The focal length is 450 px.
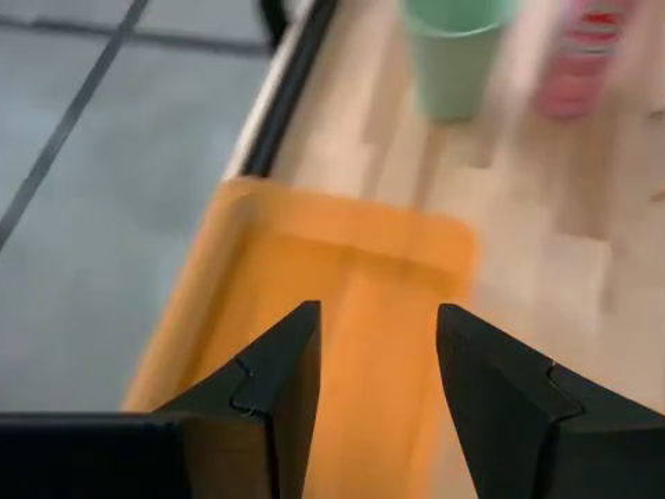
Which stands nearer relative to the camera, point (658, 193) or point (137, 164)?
point (658, 193)

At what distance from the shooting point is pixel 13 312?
142.6 centimetres

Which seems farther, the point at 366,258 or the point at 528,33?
the point at 528,33

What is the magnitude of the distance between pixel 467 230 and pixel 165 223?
1.325 meters

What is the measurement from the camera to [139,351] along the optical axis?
1296 mm

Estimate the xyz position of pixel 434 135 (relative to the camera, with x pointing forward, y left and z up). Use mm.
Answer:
(386, -88, 98)

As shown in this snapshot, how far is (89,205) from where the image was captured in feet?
5.032

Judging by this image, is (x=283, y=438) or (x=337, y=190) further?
(x=337, y=190)

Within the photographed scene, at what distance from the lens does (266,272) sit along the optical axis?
1.192ft

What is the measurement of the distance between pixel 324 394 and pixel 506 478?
0.846 feet

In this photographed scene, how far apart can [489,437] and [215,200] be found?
0.275 m

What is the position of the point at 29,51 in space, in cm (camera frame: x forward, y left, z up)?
(191.7, 128.4, 83.7)

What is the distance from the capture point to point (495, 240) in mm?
339

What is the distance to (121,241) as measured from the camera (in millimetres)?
1453

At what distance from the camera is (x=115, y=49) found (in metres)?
1.822

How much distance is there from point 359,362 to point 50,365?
1.345 m

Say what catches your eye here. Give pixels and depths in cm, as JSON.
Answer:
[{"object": "cup", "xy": [457, 56], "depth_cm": 31.6}]

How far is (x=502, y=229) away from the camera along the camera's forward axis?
0.342 m
